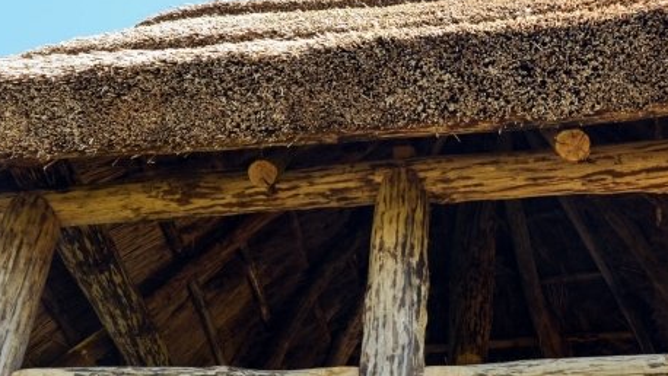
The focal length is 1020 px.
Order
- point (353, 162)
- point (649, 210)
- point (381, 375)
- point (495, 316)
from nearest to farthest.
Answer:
point (381, 375) → point (353, 162) → point (649, 210) → point (495, 316)

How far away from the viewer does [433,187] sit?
425 centimetres

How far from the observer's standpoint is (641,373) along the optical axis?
11.7ft

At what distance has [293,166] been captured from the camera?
4.62m

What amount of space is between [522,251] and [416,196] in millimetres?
2509

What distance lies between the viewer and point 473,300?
6.21 meters

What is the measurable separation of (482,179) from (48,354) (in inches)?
95.0

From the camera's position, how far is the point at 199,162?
462cm

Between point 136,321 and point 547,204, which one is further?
point 547,204

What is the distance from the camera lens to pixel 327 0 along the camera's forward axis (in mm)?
6250

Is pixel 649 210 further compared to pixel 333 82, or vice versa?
pixel 649 210

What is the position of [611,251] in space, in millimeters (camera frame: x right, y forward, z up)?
(1808, 6514, -412)

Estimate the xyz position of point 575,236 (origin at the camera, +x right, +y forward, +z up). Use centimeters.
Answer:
(165, 685, -33)

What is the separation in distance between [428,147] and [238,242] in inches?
50.7

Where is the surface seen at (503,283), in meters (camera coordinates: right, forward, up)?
(1.20, 7.12, -0.67)

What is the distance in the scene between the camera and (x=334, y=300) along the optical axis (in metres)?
6.83

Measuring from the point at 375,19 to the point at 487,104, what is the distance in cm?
120

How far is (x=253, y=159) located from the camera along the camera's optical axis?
450 centimetres

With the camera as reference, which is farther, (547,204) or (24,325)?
(547,204)

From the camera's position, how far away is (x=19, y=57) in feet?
15.7

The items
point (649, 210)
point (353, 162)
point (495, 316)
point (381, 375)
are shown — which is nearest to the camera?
point (381, 375)

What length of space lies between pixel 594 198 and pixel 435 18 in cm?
248

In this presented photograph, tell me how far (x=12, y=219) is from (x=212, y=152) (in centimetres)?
89
